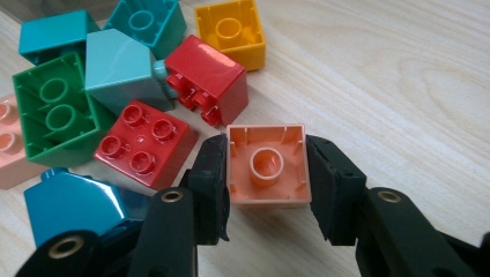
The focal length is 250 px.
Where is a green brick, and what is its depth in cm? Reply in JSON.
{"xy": [56, 115], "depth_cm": 11.5}
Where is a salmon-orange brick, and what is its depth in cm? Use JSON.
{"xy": [267, 167], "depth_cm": 9.5}
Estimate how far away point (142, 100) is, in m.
0.12
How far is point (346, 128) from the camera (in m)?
0.13
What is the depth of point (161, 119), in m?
0.11
